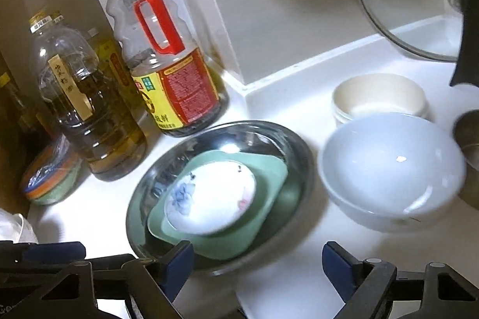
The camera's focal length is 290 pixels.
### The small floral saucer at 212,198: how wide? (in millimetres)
104

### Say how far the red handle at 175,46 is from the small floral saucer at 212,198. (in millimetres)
216

